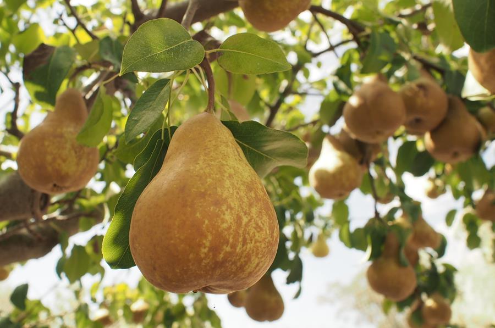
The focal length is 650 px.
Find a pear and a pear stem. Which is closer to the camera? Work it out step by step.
Pear: pixel (203, 215), depth: about 32.2 cm
Pear stem: pixel (210, 85), depth: about 38.7 cm
Comparison: 32.2 < 38.7
Answer: pear
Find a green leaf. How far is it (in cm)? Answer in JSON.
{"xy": [128, 203], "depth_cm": 37.3}
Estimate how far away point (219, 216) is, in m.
0.323
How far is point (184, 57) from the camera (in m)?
0.347
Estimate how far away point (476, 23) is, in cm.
39.3
